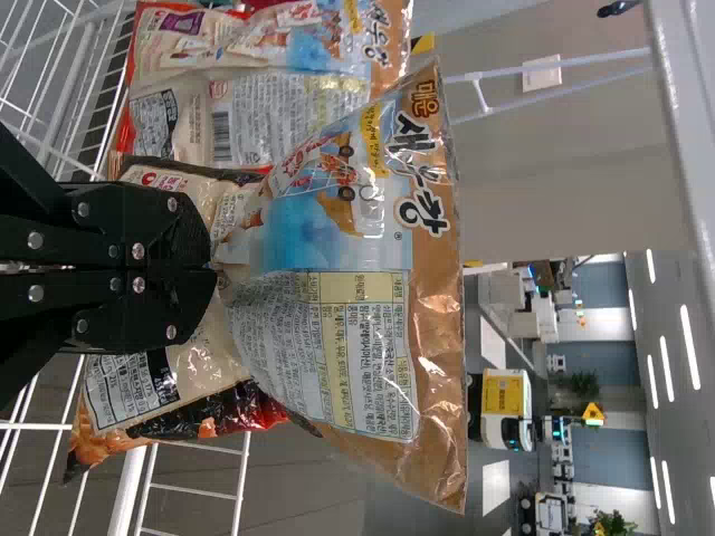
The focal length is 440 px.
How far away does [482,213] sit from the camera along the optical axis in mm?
1653

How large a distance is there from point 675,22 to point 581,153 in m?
1.201

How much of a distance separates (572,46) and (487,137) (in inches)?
15.67

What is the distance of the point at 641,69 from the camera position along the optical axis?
1114 mm

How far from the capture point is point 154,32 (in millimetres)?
313

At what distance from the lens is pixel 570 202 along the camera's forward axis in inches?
60.00

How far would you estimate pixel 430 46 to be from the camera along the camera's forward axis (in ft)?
5.606

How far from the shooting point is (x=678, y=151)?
0.719 feet

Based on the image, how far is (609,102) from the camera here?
4.235 feet

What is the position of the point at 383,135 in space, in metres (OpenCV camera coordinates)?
(0.008, -0.049, 0.167)

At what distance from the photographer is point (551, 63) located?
4.549 ft

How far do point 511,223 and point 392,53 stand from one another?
4.874 feet

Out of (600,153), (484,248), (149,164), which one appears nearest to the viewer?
(149,164)

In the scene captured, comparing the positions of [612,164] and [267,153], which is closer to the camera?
[267,153]

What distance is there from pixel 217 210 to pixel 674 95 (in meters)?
0.243

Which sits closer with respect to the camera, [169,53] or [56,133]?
[169,53]

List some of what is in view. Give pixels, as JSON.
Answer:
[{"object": "snack bag", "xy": [346, 256]}]

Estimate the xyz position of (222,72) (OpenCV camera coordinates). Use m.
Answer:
(-0.091, -0.126, 0.285)
